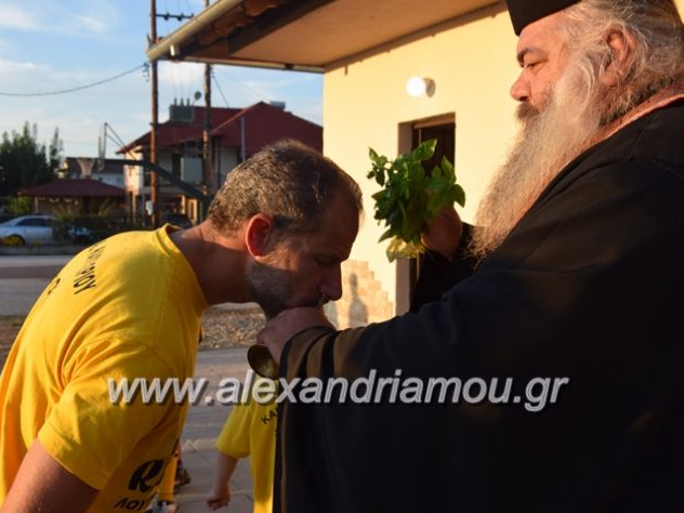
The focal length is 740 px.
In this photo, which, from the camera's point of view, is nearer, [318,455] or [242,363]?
[318,455]

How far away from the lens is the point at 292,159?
6.74ft

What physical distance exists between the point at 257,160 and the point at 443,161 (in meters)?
1.55

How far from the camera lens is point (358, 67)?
8252 mm

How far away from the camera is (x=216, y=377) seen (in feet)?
24.2

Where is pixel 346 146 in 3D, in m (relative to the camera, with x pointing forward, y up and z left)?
(8.59, 1.27, -0.06)

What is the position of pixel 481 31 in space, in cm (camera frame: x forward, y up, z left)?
(632, 191, -118)

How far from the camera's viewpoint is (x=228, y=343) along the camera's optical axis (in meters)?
9.42

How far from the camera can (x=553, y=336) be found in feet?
4.07

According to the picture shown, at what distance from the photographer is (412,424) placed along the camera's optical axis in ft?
4.33

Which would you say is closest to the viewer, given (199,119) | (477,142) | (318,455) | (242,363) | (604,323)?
(604,323)

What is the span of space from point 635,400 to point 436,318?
1.17 ft

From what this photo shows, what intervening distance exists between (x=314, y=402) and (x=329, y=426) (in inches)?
2.9

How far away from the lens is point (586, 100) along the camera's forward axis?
1.65 m

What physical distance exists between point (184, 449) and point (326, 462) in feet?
13.6

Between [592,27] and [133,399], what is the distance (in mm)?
1328

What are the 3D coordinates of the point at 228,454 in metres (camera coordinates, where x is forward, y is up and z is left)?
(3.19, -0.85, 0.49)

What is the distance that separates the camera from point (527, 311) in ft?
4.12

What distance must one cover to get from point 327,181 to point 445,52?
5139 millimetres

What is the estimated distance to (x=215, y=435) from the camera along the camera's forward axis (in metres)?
5.55

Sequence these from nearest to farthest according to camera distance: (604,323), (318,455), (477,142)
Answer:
(604,323) → (318,455) → (477,142)

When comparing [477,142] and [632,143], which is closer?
[632,143]

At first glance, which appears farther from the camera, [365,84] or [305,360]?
[365,84]
